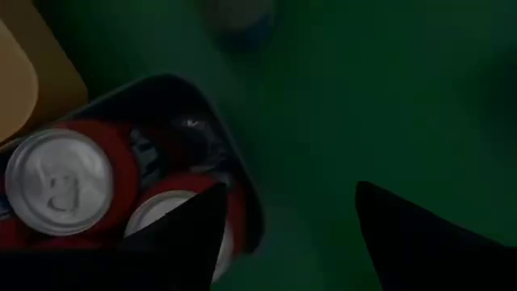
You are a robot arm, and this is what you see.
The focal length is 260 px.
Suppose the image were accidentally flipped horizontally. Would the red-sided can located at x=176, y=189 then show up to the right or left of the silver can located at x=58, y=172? left
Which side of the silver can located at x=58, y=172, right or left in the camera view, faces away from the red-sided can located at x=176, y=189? left
